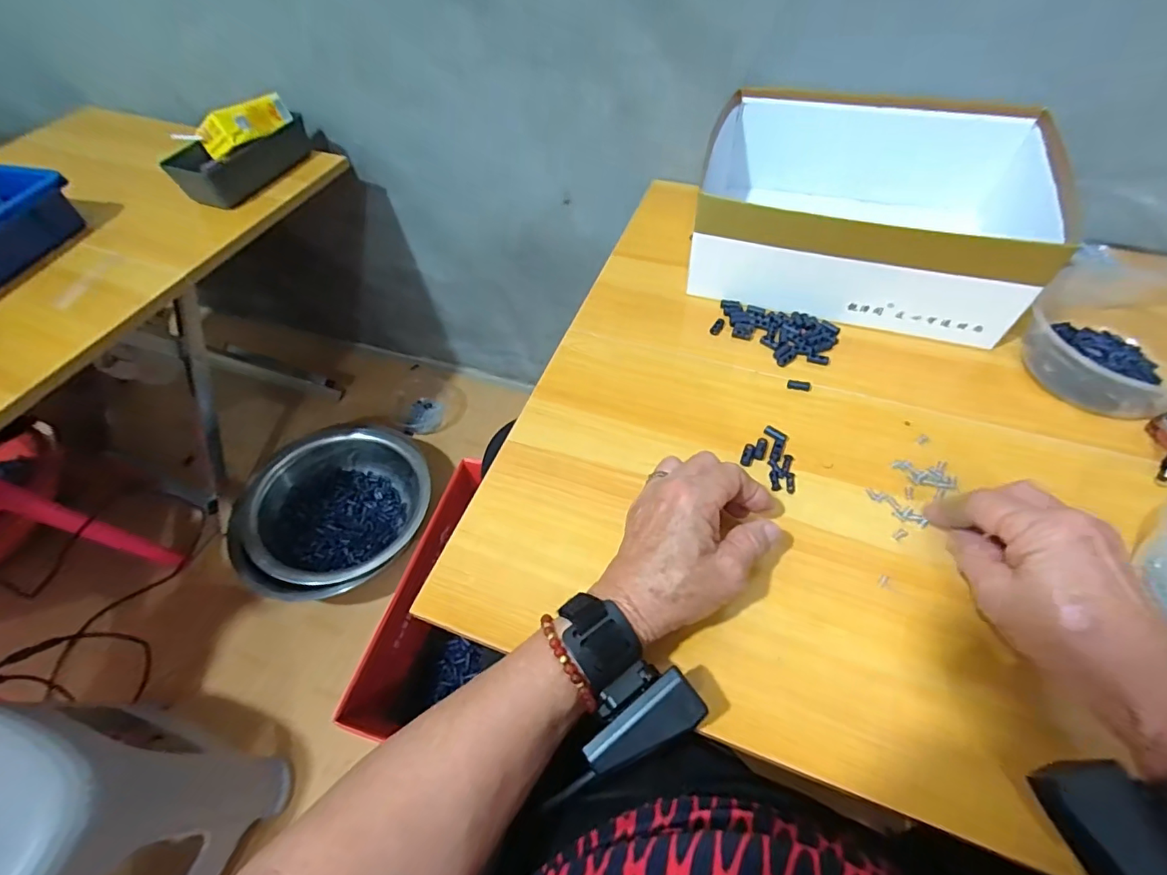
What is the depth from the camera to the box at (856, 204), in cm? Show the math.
Edge pixels: (695, 204), (1076, 248)
Real size across the line of sight ~ 39.2 cm
Apparent size = sqrt((1076 - 695)**2 + (248 - 204)**2) = 384 px
Focal length ~ 520 px
Depth = focal length * real size / apparent size = 520 * 39.2 / 384 = 53.1 cm
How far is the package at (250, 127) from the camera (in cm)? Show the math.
Edge pixels: (200, 143), (282, 100)
Real size across the line of sight ~ 12.5 cm
Apparent size = sqrt((282 - 200)**2 + (143 - 100)**2) = 93 px
Depth = focal length * real size / apparent size = 520 * 12.5 / 93 = 69.9 cm
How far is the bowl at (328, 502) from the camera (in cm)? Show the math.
Edge pixels: (231, 513), (426, 513)
Real size across the line of sight ~ 34.2 cm
Apparent size = 426 - 231 = 195 px
Depth = focal length * real size / apparent size = 520 * 34.2 / 195 = 91.2 cm
